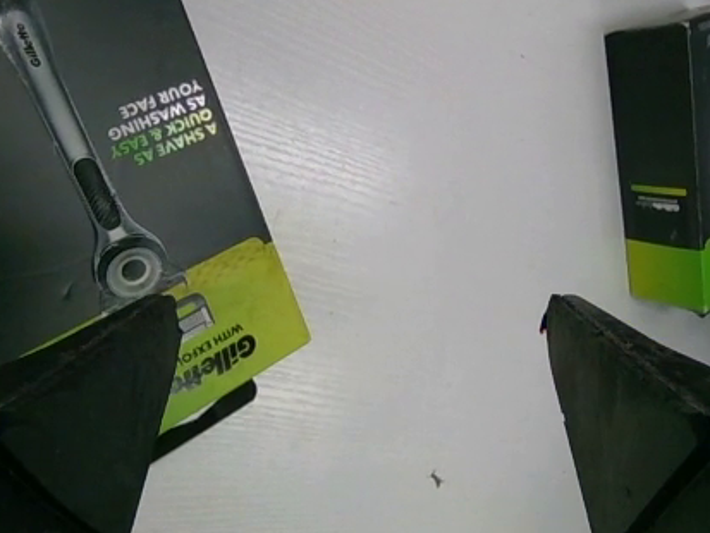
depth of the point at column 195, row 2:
26 centimetres
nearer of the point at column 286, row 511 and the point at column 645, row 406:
the point at column 645, row 406
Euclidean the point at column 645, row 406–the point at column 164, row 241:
16 centimetres
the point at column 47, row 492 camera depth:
10 centimetres
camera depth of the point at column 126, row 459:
12 centimetres
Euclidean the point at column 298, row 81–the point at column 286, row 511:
20 centimetres
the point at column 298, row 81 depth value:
30 centimetres
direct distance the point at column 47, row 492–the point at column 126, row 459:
3 centimetres
